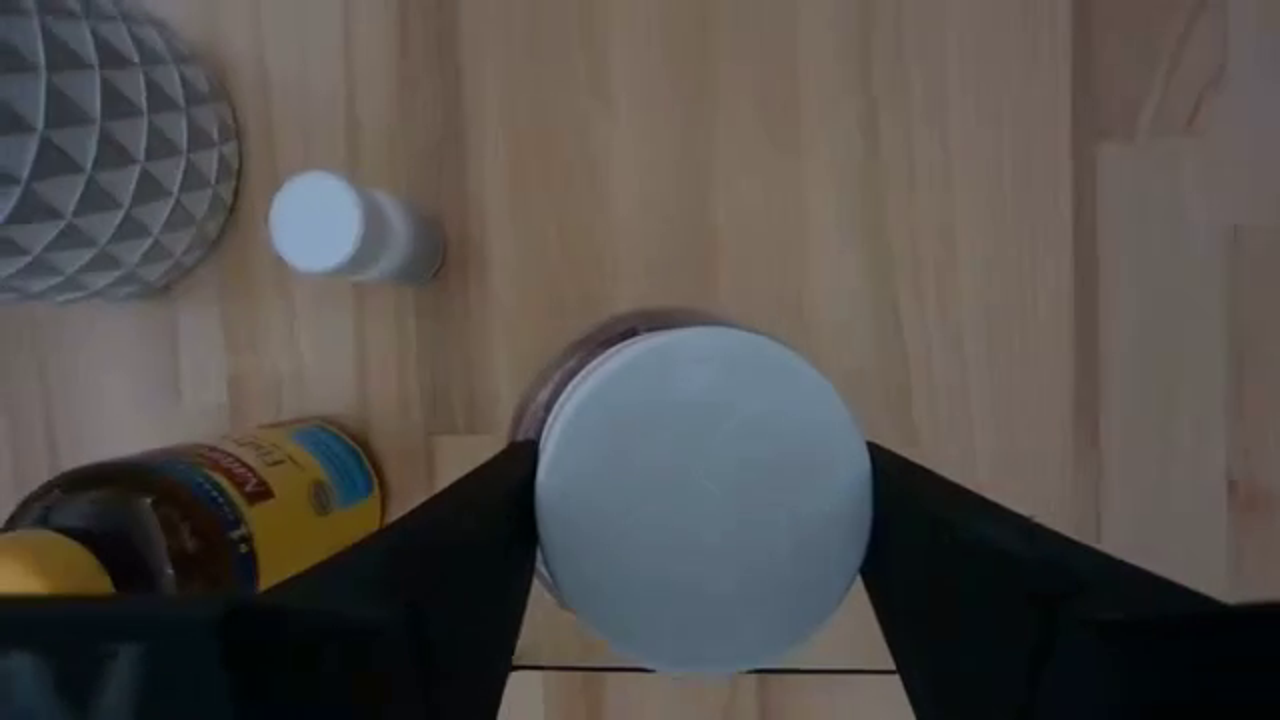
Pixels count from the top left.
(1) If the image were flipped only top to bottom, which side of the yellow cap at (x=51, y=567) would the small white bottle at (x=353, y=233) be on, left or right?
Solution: right
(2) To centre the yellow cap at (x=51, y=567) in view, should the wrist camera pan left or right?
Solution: left
